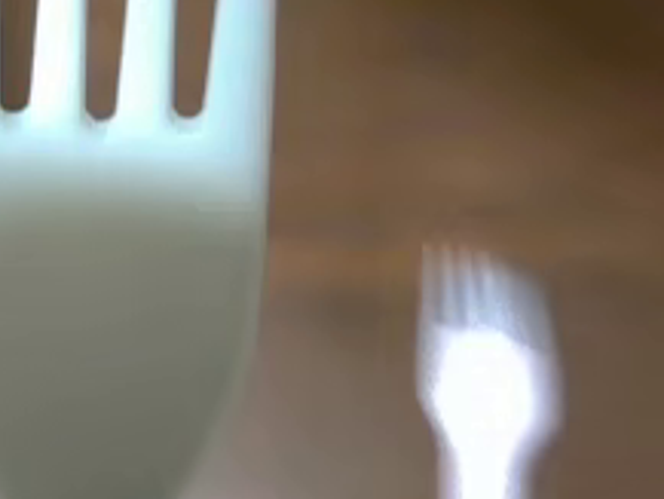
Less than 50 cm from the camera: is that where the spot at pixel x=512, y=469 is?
Yep
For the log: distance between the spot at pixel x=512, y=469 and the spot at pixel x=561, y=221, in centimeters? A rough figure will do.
My estimate is 8 cm.
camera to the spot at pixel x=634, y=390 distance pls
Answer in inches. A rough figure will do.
Close to 13 in.
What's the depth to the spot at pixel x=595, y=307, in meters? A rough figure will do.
It's roughly 0.33 m from the lens.
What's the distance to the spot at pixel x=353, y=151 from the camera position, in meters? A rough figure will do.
Looks like 0.33 m.
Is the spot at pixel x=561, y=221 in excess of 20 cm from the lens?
Yep
